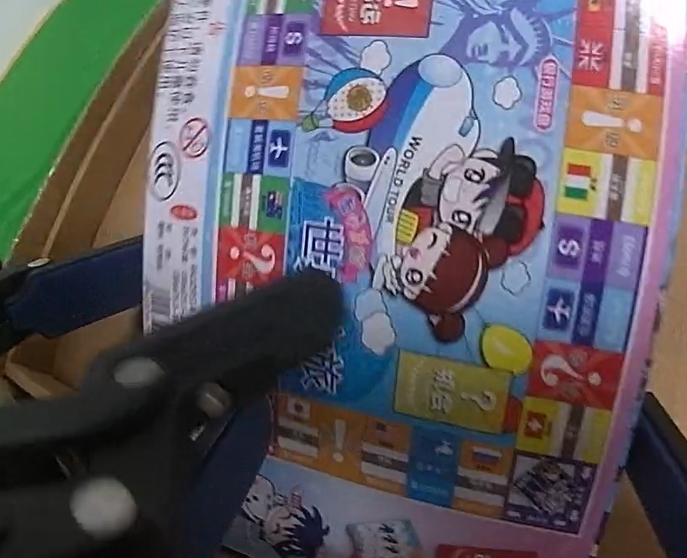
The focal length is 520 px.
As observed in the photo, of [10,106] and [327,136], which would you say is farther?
[10,106]

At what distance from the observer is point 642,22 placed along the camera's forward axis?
7.1cm

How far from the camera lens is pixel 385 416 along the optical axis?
10.1cm

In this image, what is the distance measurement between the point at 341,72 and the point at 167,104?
4.8cm

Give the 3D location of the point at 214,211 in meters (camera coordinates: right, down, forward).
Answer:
(-0.030, -0.015, 0.114)

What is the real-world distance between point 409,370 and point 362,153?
43 mm

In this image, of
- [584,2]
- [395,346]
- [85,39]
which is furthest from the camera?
[85,39]

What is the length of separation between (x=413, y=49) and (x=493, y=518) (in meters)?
0.094

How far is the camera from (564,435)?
0.283 feet

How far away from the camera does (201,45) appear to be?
111 millimetres

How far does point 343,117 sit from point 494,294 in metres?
0.045

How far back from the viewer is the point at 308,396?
10.8 centimetres

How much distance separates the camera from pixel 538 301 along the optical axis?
0.086m

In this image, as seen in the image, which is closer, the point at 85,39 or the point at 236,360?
the point at 236,360

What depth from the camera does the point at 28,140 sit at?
0.379 meters

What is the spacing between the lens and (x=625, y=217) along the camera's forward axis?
0.254 feet

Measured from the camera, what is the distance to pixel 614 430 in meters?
0.082

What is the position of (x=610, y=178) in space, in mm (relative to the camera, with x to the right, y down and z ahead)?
(45, -17, 78)

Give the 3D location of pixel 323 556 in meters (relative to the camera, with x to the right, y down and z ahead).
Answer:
(-0.007, 0.067, 0.112)

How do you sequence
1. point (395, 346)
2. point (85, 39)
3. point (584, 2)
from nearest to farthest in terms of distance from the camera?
point (584, 2)
point (395, 346)
point (85, 39)

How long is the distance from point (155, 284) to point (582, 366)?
3.91 inches

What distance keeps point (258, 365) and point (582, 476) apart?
0.206 ft

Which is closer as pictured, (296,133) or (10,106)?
(296,133)
